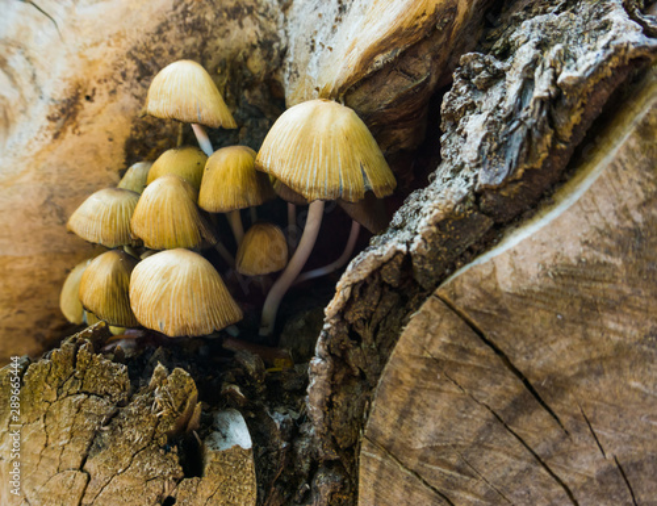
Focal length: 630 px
Estimate, in the real 3D scene, the distance from the mushroom near (318, 172) to the mushroom cluster near (208, 187). Use a full sentence. Measured point to point, the mushroom near (318, 172) and the mushroom cluster near (208, 187) are 3.4 centimeters apart.
Estimate, in the real 3D scene, the distance from the surface at (438, 217) to the surface at (598, 196). Use a full sentence. Measured point to point, the surface at (438, 217) and the surface at (598, 196) are 2.5 centimeters apart.
Estimate, in the real 3D scene, the distance from the surface at (34, 258) to the surface at (28, 164). Use a full sentence. Measured point to point, the surface at (34, 258) and the surface at (28, 164) are 2.9 centimeters apart.
The mushroom cluster near (208, 187) or the mushroom near (318, 172), farther from camera? Use a full sentence. Between the mushroom near (318, 172) and the mushroom cluster near (208, 187), the one that lies farther from the camera is the mushroom cluster.
Could you figure out which of the surface at (598, 196) and the surface at (28, 164) is farther away? Use a full sentence. Looking at the surface at (598, 196) and the surface at (28, 164), the one further back is the surface at (28, 164).
Could you check which is nearer to the camera, the surface at (438, 217) or the surface at (34, 258)? Use a full sentence. Of the surface at (438, 217) and the surface at (34, 258), the one in front from the camera's view is the surface at (438, 217).
